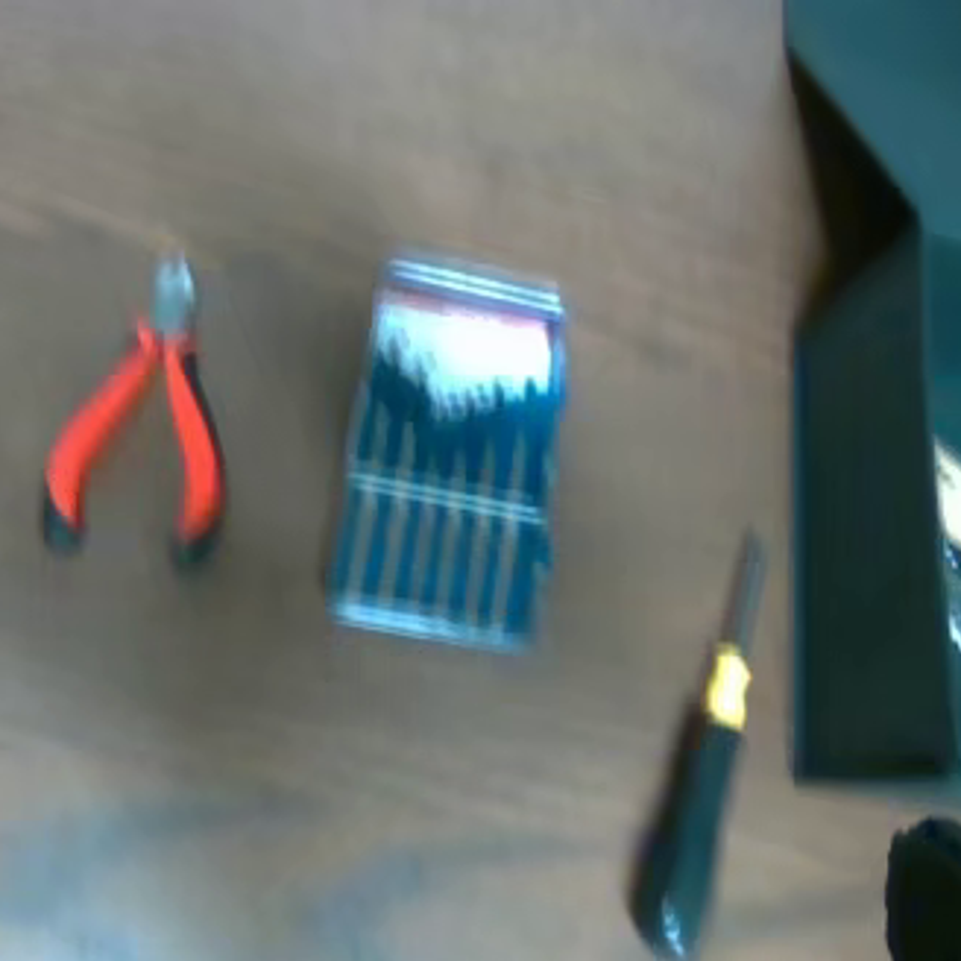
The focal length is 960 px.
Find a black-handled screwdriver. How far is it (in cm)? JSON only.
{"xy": [669, 898], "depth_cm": 29.9}
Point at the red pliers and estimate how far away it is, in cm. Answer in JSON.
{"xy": [168, 326], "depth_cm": 33.1}
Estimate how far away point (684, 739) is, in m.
0.327
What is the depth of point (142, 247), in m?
0.344
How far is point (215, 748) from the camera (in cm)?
29.8
